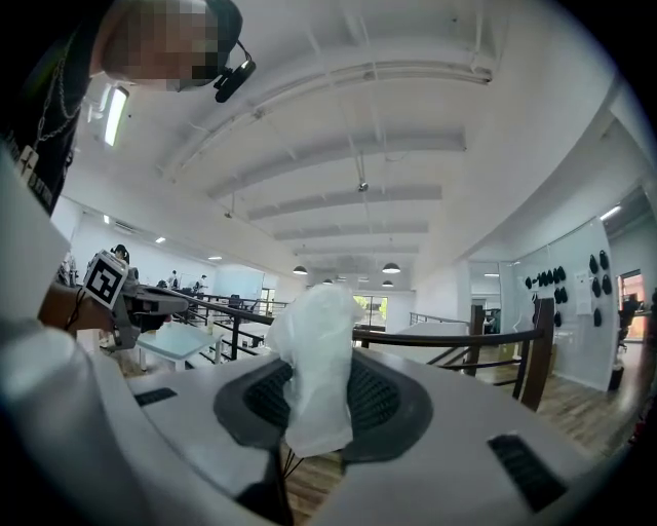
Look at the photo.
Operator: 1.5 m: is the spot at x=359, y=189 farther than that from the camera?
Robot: Yes.
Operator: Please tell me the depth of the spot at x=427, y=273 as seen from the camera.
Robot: From where the picture was taken, the spot at x=427, y=273 is about 4.47 m away.
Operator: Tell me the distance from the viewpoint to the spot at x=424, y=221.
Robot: The z-distance from the camera to the spot at x=424, y=221 is 4.07 m.
